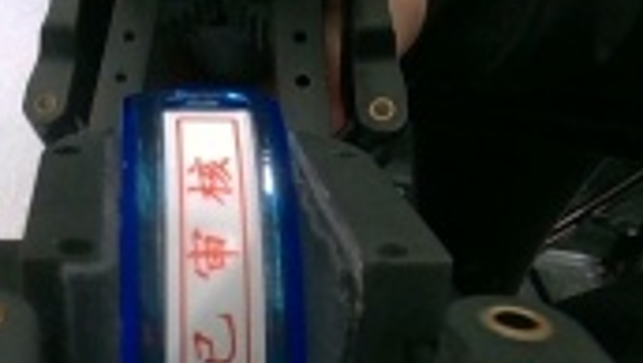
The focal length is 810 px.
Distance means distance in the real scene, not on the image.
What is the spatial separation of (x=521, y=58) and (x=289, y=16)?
165mm

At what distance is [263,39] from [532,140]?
240mm

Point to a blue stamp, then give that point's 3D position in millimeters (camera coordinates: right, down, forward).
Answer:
(229, 278), at (-10, 10, 85)

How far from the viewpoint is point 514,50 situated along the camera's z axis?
0.32 metres

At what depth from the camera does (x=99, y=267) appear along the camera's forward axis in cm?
7.9

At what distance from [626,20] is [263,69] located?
7.57 inches

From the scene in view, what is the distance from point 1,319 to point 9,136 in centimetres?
33.6

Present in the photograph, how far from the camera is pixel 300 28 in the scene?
0.18 metres

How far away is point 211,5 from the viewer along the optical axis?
7.54 inches

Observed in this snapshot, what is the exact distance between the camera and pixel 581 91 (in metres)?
0.38

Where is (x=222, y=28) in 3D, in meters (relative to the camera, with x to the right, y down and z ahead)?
(-0.024, -0.036, 0.196)

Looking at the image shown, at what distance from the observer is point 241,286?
86mm

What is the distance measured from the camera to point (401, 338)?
0.289 feet

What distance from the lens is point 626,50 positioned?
362 mm

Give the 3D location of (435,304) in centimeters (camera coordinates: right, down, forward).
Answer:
(1.1, 1.3, 8.8)
